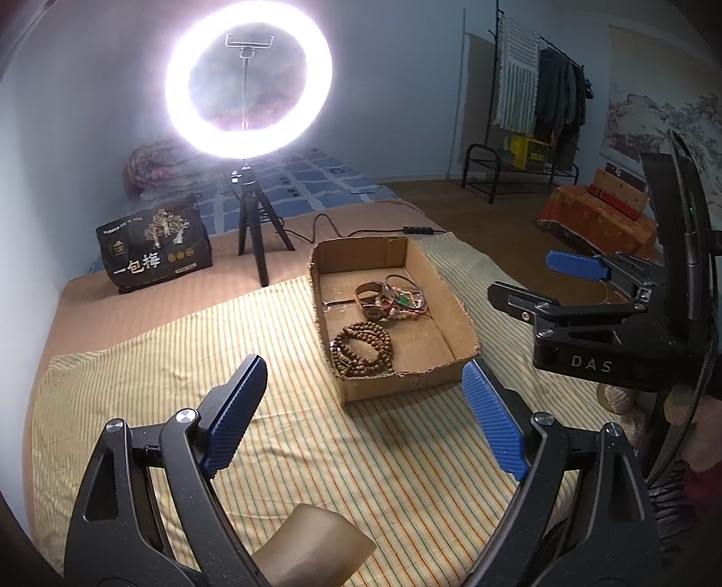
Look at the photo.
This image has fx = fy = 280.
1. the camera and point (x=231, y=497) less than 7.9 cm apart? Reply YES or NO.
NO
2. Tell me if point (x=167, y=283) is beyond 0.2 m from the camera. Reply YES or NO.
YES
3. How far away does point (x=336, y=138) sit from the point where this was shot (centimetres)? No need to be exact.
163 cm
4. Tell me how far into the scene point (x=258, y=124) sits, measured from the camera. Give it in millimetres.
353 mm
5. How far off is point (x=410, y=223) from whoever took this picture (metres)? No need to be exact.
0.66 m
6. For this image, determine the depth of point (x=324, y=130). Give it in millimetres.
1571 mm
